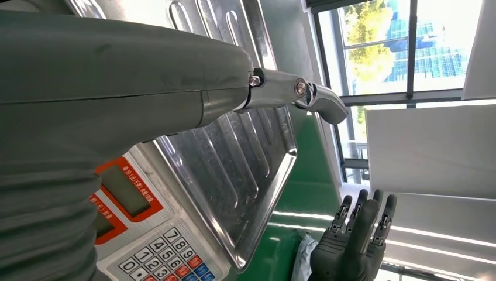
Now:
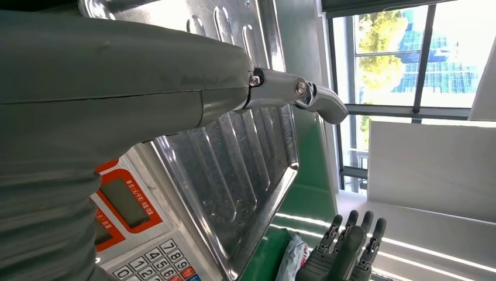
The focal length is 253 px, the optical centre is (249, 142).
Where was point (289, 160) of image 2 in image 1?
[287, 147]
